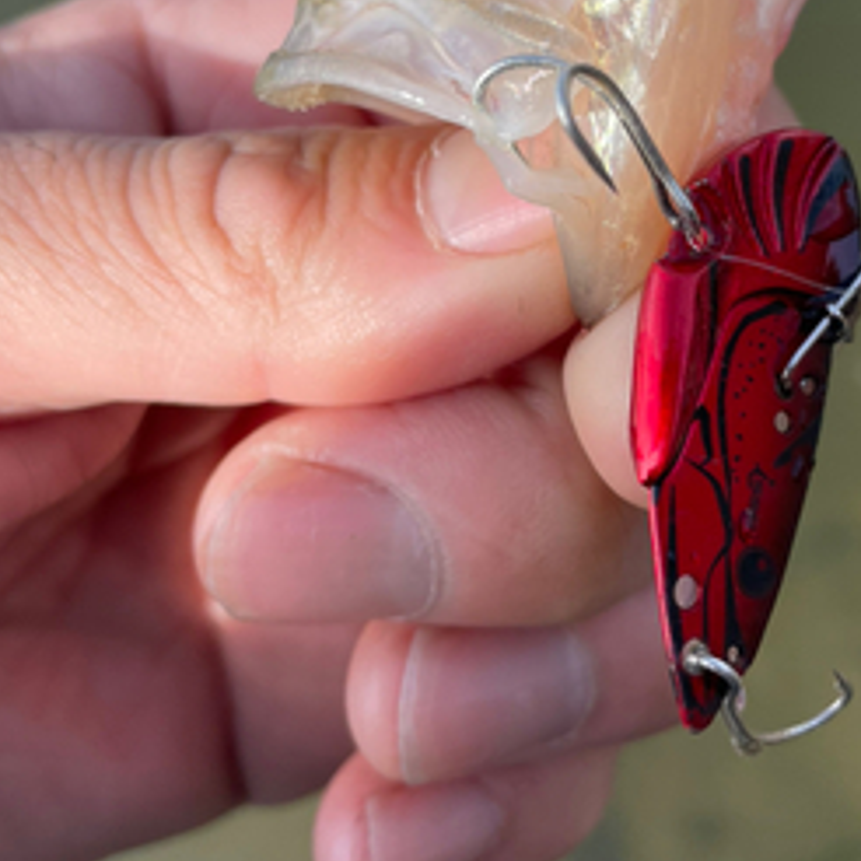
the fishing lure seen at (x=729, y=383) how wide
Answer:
1.7 centimeters
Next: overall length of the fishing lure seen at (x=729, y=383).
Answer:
5.2 centimeters
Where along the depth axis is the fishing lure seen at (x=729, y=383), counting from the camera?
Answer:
12.6 centimeters
